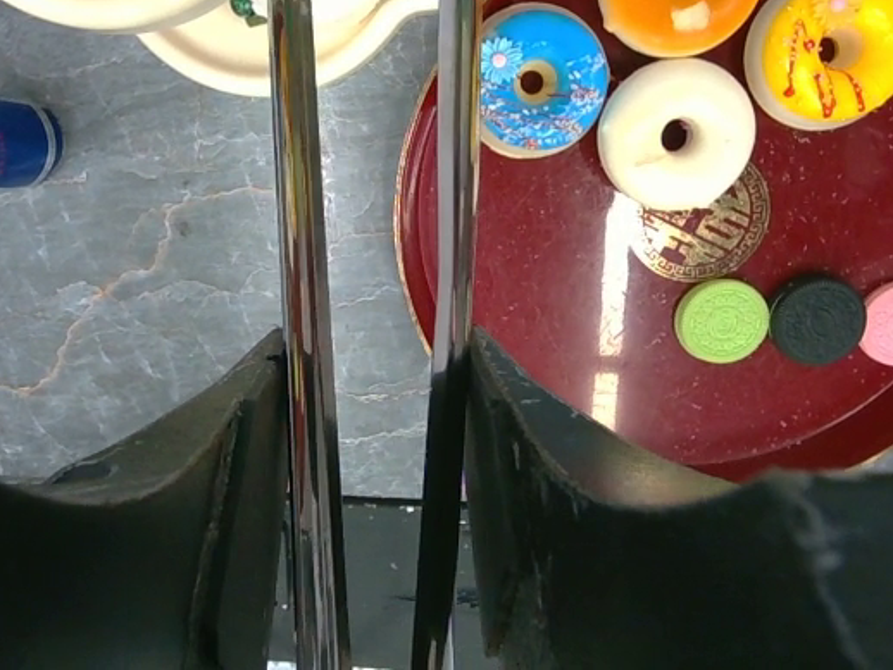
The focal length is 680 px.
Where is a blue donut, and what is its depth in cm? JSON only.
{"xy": [531, 117], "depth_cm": 30.5}
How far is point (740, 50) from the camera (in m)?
0.314
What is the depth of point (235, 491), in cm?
8.2
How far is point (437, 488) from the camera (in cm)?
12.3
